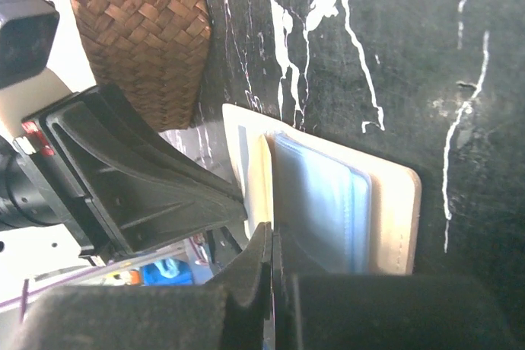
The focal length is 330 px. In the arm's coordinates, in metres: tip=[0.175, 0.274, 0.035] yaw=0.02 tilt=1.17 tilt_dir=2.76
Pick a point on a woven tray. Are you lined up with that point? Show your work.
Woven tray: pixel (144, 36)
Where the gripper would land if it went straight down: (297, 214)
Gap right in the picture: about -0.121 m
Gap up in the picture: about 0.070 m
Picture right, in the arm's axes = (cos(yaw), sin(yaw)) = (cos(0.02), sin(0.02)) = (1.000, 0.020)
Picture up, in the arm's axes = (-sin(yaw), cos(yaw)) = (-0.020, 1.000)
Move = gap right * picture right + gap up * picture up = -0.121 * (1.000, 0.020) + 0.070 * (-0.020, 1.000) = (-0.122, 0.068) m
New position = tip + move = (0.175, 0.274) + (-0.122, 0.068) = (0.053, 0.342) m
Length of the move = sqrt((-0.122)^2 + 0.068^2) = 0.140 m
Lined up (within 0.02 m)? 0.140 >= 0.02, so no
